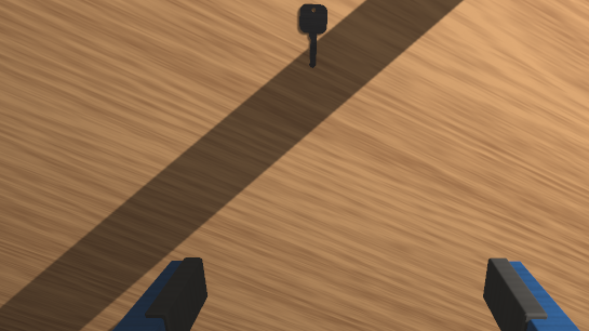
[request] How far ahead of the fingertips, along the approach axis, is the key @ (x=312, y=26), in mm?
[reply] 269 millimetres
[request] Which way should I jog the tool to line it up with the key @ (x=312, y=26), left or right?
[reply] left
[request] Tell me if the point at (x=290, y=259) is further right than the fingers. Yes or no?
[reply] no
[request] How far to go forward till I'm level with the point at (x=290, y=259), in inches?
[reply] 11.3 inches
